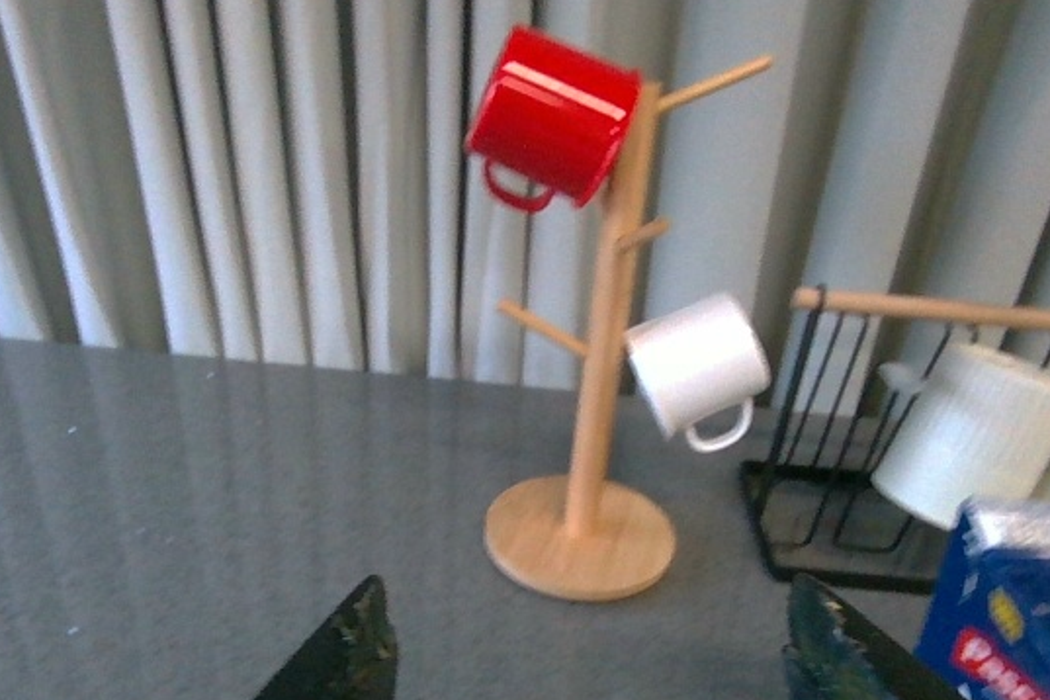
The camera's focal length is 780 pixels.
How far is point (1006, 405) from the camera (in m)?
0.422
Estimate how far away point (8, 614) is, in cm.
42.9
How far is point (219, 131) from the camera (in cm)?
63.3
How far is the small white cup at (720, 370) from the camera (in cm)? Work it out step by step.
True size ~ 7.0 cm
Opposite edges: (646, 401), (764, 353)
Size in pixels = sqrt((764 - 646)**2 + (401 - 353)**2) = 127 px
Depth = focal length * true size / size in pixels = 780 * 7.0 / 127 = 43.0 cm
